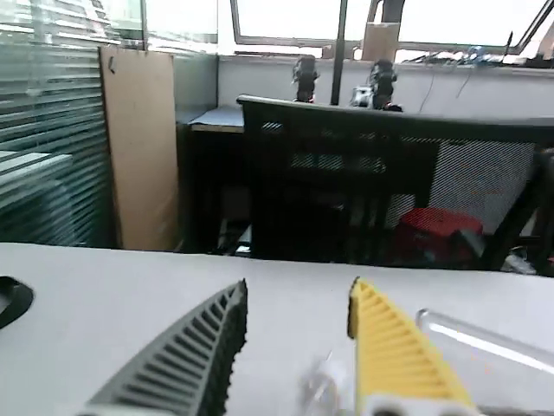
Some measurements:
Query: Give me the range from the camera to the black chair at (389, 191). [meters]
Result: 0.59 metres
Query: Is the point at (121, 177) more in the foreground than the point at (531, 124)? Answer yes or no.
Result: no
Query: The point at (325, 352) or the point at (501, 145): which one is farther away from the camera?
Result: the point at (501, 145)
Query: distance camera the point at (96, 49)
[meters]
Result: 0.91 metres
